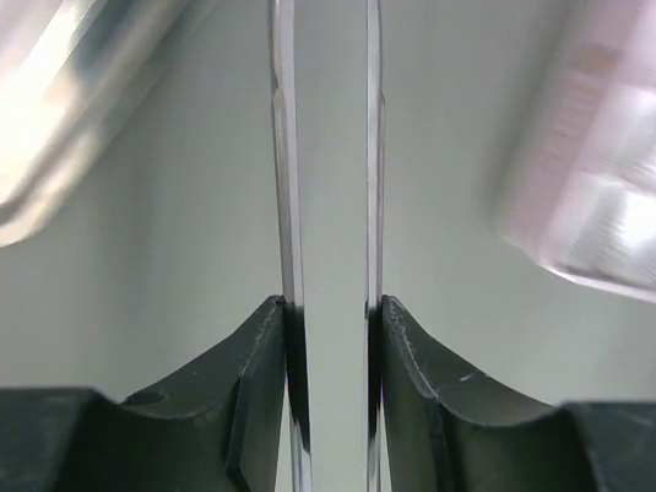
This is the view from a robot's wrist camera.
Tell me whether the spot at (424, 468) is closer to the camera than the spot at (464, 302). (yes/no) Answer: Yes.
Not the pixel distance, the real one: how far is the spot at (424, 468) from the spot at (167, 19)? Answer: Approx. 256mm.
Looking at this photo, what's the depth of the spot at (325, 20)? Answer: Approx. 257mm.
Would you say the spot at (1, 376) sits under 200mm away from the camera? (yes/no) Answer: No.
